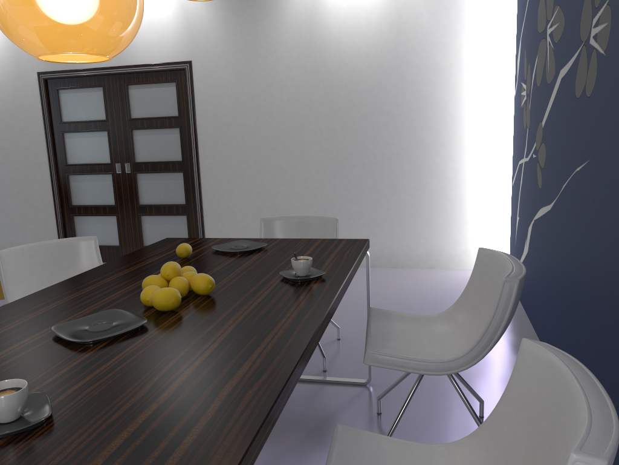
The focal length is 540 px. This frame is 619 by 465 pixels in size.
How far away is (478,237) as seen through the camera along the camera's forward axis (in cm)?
497

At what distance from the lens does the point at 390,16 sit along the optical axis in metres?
4.78

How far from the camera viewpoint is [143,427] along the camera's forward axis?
1028 mm

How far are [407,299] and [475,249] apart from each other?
3.75 feet

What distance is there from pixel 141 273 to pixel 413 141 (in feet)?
11.0

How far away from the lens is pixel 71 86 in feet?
18.4

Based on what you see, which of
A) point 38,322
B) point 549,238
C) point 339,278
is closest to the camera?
point 38,322

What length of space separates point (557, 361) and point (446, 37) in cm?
409

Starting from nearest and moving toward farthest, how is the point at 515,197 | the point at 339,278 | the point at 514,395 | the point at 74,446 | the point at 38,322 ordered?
the point at 74,446, the point at 514,395, the point at 38,322, the point at 339,278, the point at 515,197

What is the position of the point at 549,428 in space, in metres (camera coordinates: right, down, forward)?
(0.52, 0.42, 1.16)

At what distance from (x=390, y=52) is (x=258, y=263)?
3.23m

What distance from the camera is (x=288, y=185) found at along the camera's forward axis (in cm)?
528

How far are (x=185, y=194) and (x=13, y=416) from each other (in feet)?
15.2

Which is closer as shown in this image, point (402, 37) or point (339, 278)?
point (339, 278)

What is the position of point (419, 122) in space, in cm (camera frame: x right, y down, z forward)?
(101, -100, 489)

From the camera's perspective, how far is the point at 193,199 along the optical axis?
556cm

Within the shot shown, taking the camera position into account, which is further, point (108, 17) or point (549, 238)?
point (549, 238)

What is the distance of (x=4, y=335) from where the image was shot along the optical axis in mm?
1554

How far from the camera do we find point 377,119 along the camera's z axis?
497 centimetres

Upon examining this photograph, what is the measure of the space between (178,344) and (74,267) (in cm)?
179

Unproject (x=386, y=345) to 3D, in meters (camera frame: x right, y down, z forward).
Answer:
(0.31, 0.45, 2.15)

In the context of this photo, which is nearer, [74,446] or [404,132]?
[74,446]

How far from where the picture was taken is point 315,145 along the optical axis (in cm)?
514
